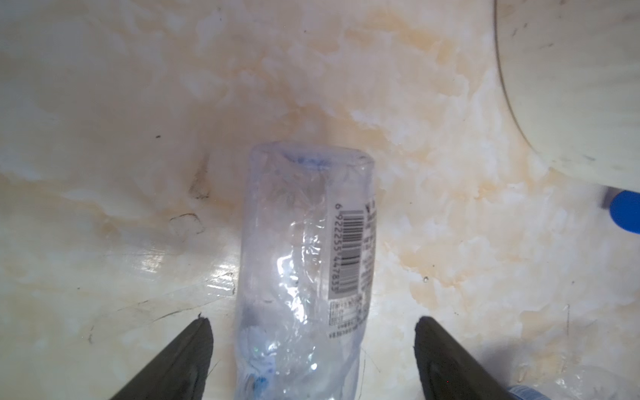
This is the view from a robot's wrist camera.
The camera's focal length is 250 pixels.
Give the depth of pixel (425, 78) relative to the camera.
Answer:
The estimated depth of pixel (425, 78) from the camera is 0.133 m.
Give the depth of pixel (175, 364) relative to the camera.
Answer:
The estimated depth of pixel (175, 364) from the camera is 0.071 m.
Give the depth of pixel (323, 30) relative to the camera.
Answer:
The estimated depth of pixel (323, 30) from the camera is 0.113 m.
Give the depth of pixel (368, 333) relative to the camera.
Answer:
The estimated depth of pixel (368, 333) from the camera is 0.164 m.
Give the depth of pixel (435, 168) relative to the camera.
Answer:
The estimated depth of pixel (435, 168) from the camera is 0.148 m.
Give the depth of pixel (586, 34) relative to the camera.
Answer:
The estimated depth of pixel (586, 34) from the camera is 0.104 m.
